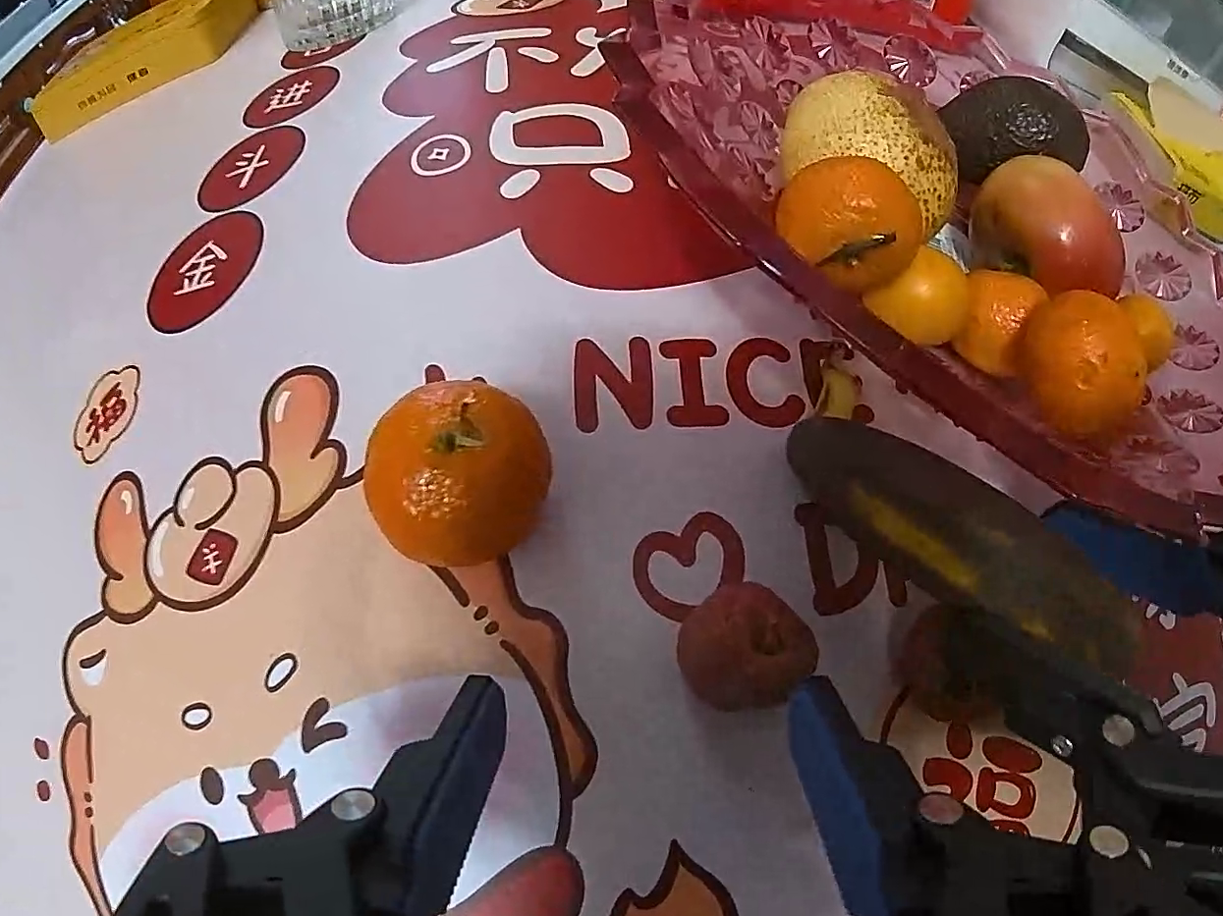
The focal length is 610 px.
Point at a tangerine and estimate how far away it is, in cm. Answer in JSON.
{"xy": [456, 480], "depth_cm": 12.1}
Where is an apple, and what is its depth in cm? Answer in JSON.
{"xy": [1039, 223], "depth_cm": 15.0}
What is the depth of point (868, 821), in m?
0.074
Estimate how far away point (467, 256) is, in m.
0.182
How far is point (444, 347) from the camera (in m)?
0.170
